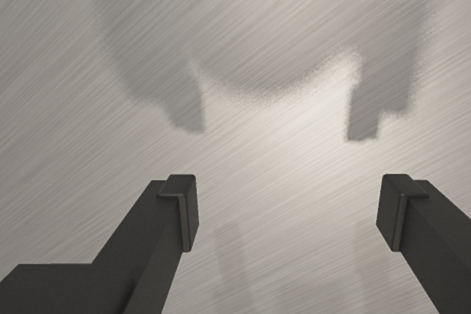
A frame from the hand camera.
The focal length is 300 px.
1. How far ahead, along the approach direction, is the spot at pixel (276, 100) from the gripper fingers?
47 mm
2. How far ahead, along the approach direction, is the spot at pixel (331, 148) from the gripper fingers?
46 mm
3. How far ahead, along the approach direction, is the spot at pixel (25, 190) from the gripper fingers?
64 mm
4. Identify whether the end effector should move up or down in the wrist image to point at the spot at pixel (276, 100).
up
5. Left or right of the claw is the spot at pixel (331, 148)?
right
